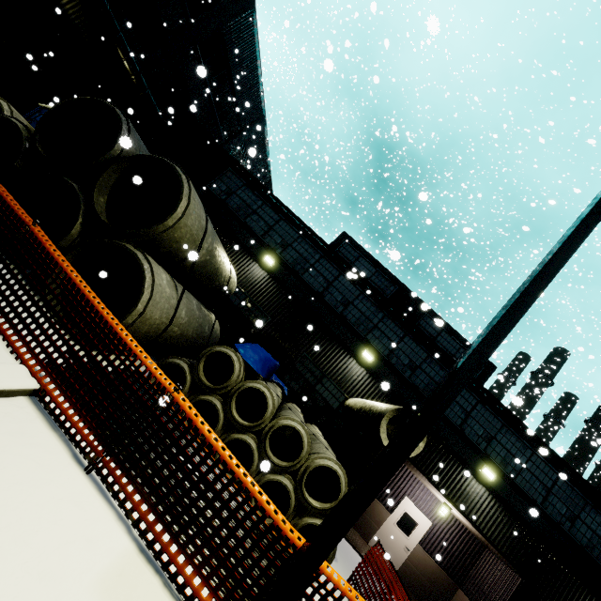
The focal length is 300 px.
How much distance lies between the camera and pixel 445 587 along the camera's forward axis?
39.9 feet

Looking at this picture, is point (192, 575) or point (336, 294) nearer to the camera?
point (192, 575)

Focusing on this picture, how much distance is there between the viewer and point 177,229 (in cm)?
625

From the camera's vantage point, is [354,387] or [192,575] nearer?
[192,575]

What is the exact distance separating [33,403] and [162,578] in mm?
2375

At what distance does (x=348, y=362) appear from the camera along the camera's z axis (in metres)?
12.5

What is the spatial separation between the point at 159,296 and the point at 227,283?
4.33 metres

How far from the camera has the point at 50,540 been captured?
2443 millimetres

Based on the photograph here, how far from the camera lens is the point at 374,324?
13094mm

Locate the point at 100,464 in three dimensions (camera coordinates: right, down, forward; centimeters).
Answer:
(-239, 195, 358)

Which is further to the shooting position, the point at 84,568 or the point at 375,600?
the point at 375,600

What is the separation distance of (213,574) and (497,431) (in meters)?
12.8

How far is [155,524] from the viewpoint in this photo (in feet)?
10.3

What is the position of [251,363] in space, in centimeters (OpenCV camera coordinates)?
(-117, 151, 716)

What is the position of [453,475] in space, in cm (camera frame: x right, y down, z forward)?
(582, 668, 1145)

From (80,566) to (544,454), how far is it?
21.6 feet

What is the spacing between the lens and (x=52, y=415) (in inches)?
134

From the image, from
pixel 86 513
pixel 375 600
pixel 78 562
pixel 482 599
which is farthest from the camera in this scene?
pixel 482 599

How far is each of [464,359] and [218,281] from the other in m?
7.75

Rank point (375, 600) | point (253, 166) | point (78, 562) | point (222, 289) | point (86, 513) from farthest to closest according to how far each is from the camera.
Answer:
point (253, 166), point (222, 289), point (375, 600), point (86, 513), point (78, 562)

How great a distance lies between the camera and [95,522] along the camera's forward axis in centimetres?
290

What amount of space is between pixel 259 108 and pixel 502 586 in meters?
29.8

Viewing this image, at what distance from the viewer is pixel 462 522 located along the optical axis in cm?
1233
